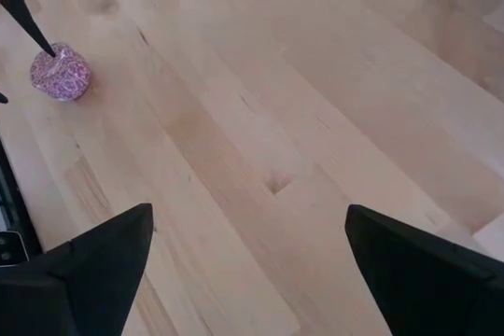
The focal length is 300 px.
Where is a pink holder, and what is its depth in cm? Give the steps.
Location: (61, 73)
Edges: (36, 56), (86, 89)
Apparent size = sqrt((86 - 36)**2 + (89 - 56)**2) = 60 px
Physical size ~ 6.8 cm
Depth = focal length * physical size / apparent size = 300 * 6.8 / 60 = 34.0 cm
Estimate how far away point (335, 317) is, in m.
0.23
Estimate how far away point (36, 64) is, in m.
0.35
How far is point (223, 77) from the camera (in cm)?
32.3
